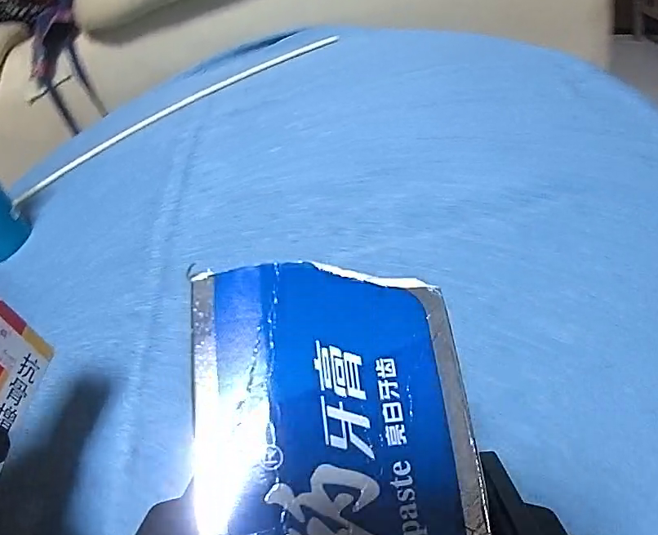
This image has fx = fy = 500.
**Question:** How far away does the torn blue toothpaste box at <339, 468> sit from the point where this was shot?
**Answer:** 3.4 inches

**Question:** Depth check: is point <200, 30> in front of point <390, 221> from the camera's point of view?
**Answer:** No

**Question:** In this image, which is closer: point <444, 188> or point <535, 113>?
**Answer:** Point <444, 188>

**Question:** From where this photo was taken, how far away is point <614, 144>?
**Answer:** 13.6 inches

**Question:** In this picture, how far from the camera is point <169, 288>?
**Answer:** 13.5 inches

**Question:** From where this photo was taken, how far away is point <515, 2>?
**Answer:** 26.8 inches

